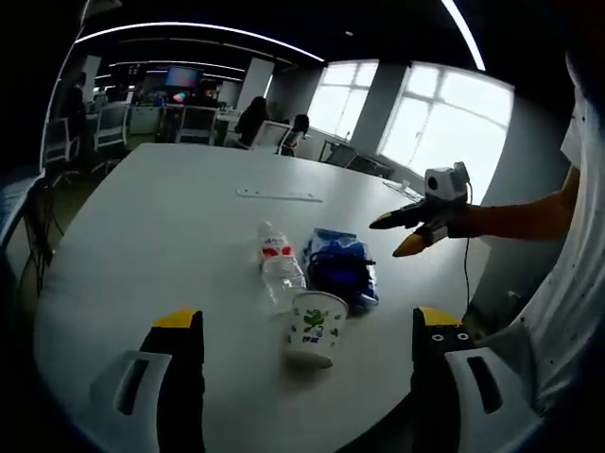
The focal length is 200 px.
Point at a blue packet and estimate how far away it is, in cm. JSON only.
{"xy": [342, 268], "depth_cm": 34.7}
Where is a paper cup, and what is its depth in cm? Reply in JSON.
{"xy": [314, 328], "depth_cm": 19.4}
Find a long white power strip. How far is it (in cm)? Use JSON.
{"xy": [279, 195], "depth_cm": 60.8}
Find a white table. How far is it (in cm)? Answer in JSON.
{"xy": [170, 236], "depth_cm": 30.3}
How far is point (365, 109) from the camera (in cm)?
293.1
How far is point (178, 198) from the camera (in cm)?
41.2
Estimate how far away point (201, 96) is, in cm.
187.1
